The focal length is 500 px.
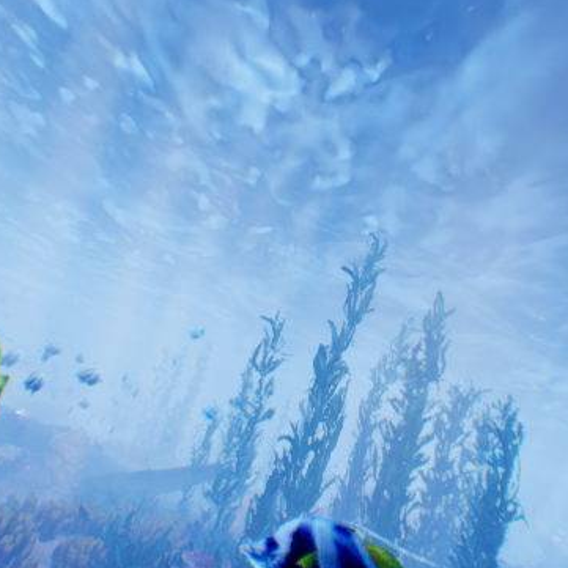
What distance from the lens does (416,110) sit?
1301cm

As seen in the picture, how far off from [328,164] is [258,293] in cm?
1812

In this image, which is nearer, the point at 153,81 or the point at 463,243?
the point at 153,81

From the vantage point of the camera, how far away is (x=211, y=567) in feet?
28.3

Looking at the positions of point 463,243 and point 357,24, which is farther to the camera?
point 463,243

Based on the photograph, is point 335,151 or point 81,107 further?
point 81,107

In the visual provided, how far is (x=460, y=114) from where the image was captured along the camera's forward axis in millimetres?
12509

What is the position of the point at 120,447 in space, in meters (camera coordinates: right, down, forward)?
(-8.10, 8.22, 26.72)

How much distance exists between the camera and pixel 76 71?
17365mm

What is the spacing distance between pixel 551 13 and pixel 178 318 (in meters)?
46.9

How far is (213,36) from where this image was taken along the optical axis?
43.9 feet

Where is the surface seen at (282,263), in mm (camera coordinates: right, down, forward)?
(54, -1159, 27296)

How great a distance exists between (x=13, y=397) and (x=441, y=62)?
31952 mm

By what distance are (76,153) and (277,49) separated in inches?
553

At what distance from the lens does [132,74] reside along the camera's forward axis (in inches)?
642

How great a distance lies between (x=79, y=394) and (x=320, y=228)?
106ft

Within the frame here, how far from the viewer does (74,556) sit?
969 cm

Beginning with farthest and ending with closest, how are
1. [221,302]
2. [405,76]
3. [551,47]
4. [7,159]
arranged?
1. [221,302]
2. [7,159]
3. [405,76]
4. [551,47]

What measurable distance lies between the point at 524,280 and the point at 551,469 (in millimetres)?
54597

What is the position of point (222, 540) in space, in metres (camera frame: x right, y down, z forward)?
(-1.32, 5.83, 11.87)

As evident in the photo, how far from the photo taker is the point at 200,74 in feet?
49.3

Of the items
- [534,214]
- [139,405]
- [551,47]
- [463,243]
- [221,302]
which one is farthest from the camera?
[139,405]

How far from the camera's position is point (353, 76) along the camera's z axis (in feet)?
41.8
